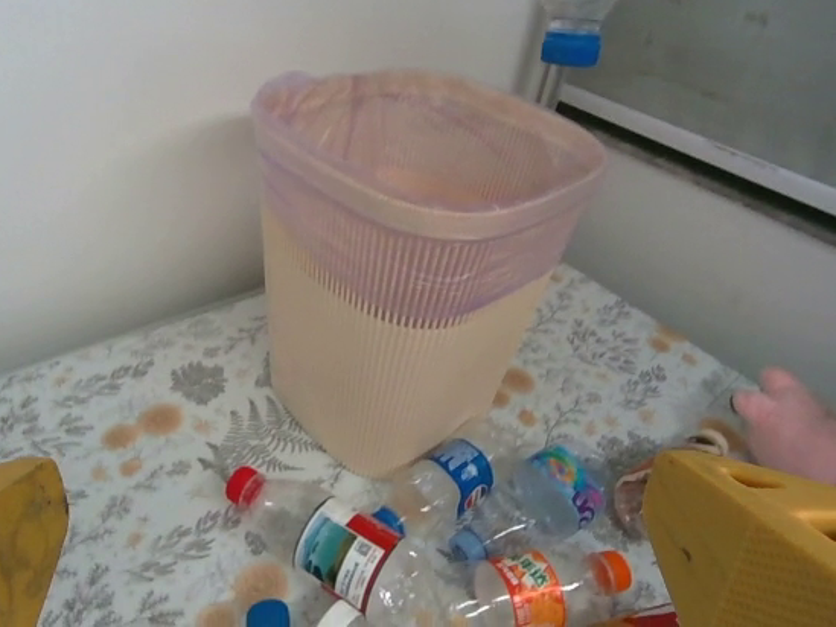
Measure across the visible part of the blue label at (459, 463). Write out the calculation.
Real size ≈ 5.4 cm
Endpoints: (448, 441), (478, 499)
Apparent size = sqrt((478 - 448)^2 + (499 - 441)^2) = 65 px
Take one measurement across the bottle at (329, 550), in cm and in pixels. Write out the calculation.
Real size ≈ 5.5 cm
Endpoints: (312, 575), (357, 512)
Apparent size = sqrt((357 - 312)^2 + (575 - 512)^2) = 77 px
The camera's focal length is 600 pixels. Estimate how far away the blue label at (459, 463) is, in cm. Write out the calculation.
Depth = focal length * real size / apparent size = 600 * 5.4 / 65 = 49.8 cm
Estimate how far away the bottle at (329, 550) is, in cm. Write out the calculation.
Depth = focal length * real size / apparent size = 600 * 5.5 / 77 = 42.9 cm
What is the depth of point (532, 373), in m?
0.694
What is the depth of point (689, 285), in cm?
89.1
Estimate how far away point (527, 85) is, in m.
0.944
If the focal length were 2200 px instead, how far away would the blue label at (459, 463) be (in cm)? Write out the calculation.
Depth = focal length * real size / apparent size = 2200 * 5.4 / 65 = 182.8 cm
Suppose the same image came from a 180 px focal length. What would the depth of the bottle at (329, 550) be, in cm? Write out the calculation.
Depth = focal length * real size / apparent size = 180 * 5.5 / 77 = 12.9 cm
